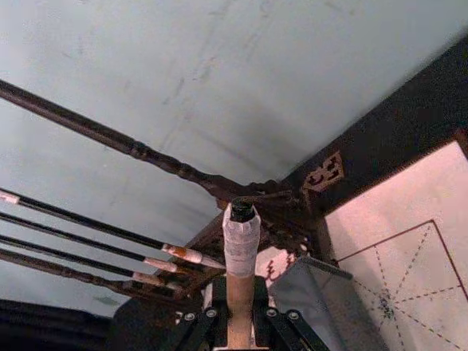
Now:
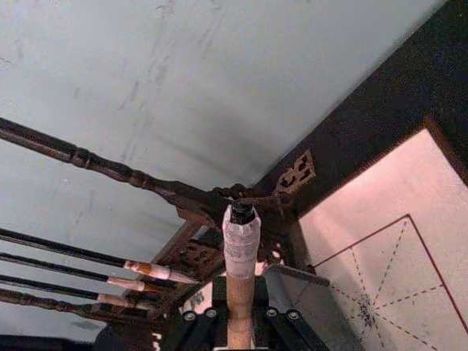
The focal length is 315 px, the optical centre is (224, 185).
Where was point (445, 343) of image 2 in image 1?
[458, 337]
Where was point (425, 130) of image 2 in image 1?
[454, 142]
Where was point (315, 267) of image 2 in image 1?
[339, 262]
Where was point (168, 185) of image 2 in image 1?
[211, 178]
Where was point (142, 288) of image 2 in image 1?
[174, 269]
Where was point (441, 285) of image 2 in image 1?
[459, 285]
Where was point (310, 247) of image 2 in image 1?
[335, 243]
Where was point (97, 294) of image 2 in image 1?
[133, 272]
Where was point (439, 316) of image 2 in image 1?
[455, 313]
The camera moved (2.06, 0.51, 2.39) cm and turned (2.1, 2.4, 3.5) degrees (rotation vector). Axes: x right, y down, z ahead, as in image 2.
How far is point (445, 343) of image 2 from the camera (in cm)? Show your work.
Same point in image 1: (458, 337)
Lens distortion: small
Corrected for the turn = (458, 337) rotated by (-2.1, -2.4, -3.5) degrees = (451, 332)
Disparity in y = 332 - 343 = -11 px
Pixels from centre = 332 - 185 = 147 px
Depth = (focal length × move down - pixels from centre × move ahead) / disparity = (315 × 0.51 - 147 × 2.39) / (-11) = (160.65 - 351.33) / (-11) = -190.68 / (-11) = 17.3 cm
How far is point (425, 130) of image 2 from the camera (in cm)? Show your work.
Same point in image 1: (454, 142)
Lens distortion: small
Corrected for the turn = (454, 142) rotated by (-2.1, -2.4, -3.5) degrees = (431, 142)
Disparity in y = 142 - 130 = 12 px
Pixels from centre = 142 - 185 = -43 px
Depth = (focal length × move down - pixels from centre × move ahead) / disparity = (315 × 0.51 - (-43) × 2.39) / 12 = (160.65 - (-102.77)) / 12 = 263.42 / 12 = 22.0 cm
